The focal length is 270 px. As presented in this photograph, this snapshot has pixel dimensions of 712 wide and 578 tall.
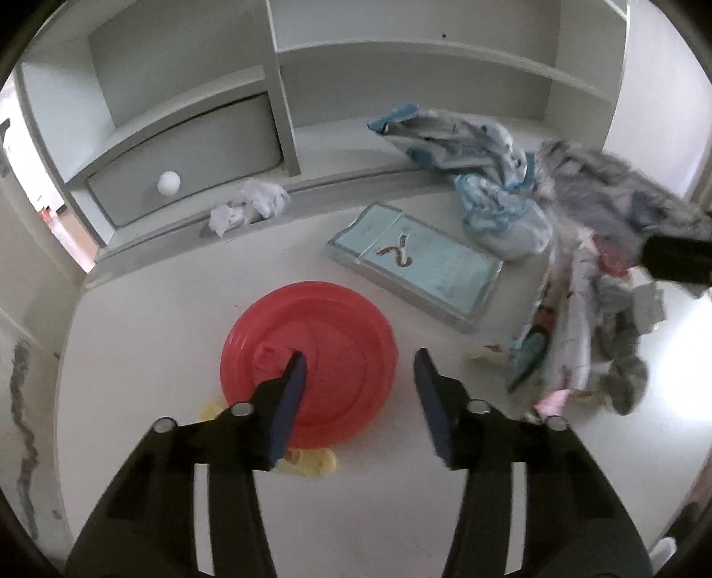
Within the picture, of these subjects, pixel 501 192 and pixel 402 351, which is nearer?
pixel 402 351

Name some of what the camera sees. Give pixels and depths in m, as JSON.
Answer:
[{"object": "red plate", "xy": [338, 338], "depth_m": 0.134}, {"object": "yellow scrap", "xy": [318, 463], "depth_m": 0.108}]

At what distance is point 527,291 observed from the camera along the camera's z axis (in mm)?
154

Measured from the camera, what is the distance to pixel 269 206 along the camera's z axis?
0.652 ft

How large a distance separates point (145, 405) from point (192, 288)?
8.9cm

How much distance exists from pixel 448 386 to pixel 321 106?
369mm

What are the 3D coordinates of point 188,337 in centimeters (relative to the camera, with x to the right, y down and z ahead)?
(-10.7, 2.9, 14.8)

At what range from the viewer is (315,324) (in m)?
0.138

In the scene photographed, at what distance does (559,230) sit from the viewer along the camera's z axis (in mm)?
183

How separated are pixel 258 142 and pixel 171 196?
0.362 feet

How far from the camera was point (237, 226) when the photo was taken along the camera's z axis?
200mm

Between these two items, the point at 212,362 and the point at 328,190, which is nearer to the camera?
the point at 212,362

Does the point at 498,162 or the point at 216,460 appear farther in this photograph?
the point at 498,162

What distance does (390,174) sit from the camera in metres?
0.233

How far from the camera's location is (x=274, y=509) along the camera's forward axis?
9.3 cm

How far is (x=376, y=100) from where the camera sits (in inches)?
12.43

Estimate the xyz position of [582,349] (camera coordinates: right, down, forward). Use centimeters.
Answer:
(9.7, 2.5, 8.6)
